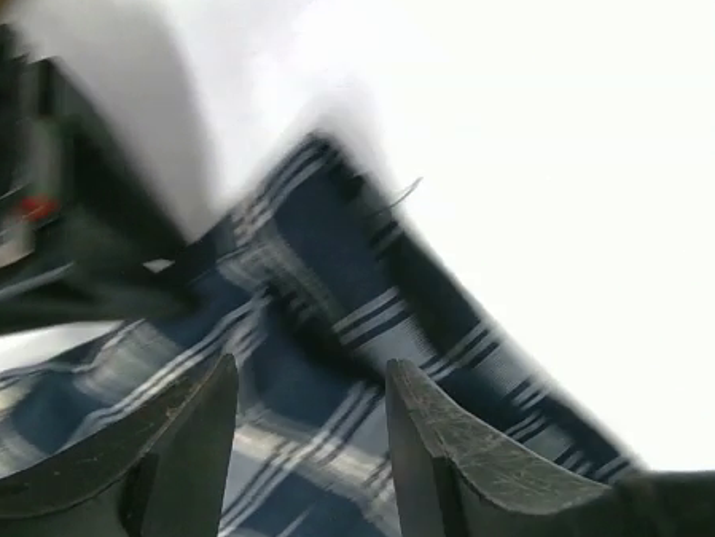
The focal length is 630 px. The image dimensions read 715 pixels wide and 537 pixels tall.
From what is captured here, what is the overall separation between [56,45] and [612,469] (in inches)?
10.43

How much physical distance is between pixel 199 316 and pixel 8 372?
0.11 metres

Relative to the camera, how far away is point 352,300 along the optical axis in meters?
0.22

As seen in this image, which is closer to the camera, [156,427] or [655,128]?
[156,427]

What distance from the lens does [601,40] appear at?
0.656 ft

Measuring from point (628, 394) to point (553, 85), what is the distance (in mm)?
114

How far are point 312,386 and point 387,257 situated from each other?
2.13 inches

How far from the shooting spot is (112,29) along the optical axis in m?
0.23

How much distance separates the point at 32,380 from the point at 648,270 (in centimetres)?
25.0

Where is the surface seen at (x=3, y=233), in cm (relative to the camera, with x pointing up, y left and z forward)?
(0.9, 8.7, 14.9)

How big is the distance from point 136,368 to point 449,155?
0.479 feet

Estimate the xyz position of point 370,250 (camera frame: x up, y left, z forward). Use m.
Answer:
(0.006, -0.004, 0.225)

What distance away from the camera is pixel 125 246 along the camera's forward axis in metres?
0.19

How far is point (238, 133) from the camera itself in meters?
0.23

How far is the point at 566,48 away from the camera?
0.20 m

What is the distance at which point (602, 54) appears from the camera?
0.20 metres

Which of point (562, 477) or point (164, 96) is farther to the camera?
point (164, 96)

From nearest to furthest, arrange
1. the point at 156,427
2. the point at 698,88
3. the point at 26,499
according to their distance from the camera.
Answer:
1. the point at 26,499
2. the point at 156,427
3. the point at 698,88

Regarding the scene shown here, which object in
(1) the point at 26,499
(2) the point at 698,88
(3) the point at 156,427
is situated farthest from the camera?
(2) the point at 698,88

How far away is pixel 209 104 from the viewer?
0.23 meters

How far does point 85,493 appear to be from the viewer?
0.07 meters

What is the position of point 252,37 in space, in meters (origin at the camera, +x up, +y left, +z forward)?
(0.080, 0.037, 0.219)

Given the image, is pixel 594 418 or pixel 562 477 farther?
pixel 594 418
